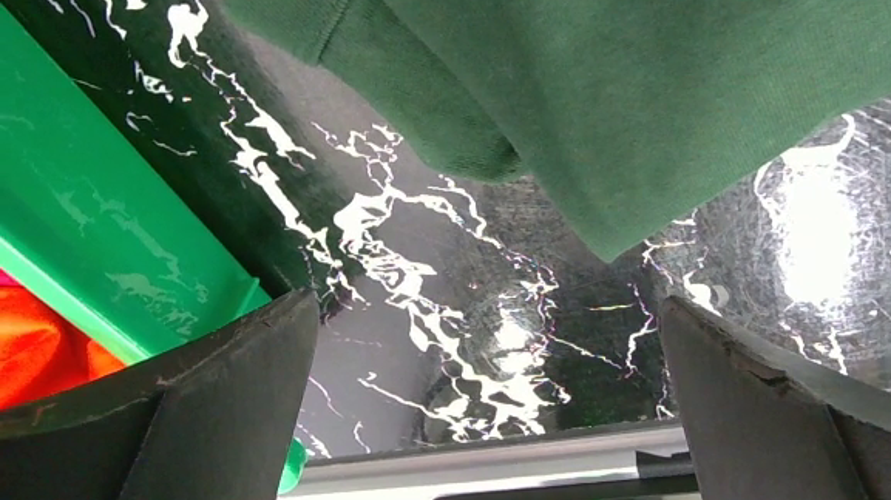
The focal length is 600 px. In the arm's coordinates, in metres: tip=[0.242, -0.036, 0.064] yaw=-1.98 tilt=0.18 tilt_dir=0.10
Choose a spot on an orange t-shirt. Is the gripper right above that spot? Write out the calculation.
Orange t-shirt: at (50, 358)
Spot straight below the gripper: (506, 176)
Gap right in the image ≈ -0.133 m
Gap up in the image ≈ -0.039 m
Image right, in the arm's axes = (cos(yaw), sin(yaw)) = (cos(-1.98), sin(-1.98)) = (-0.398, -0.917)
Image up, in the arm's axes = (-sin(yaw), cos(yaw)) = (0.917, -0.398)
Move = gap right × image right + gap up × image up = -0.133 × (-0.398, -0.917) + (-0.039) × (0.917, -0.398) = (0.017, 0.137) m
New position = tip + move = (0.242, -0.036) + (0.017, 0.137) = (0.259, 0.101) m
Length of the move = √(0.017² + 0.137²) = 0.138 m
Lined up (within 0.02 m)? 0.138 ≥ 0.02, so no
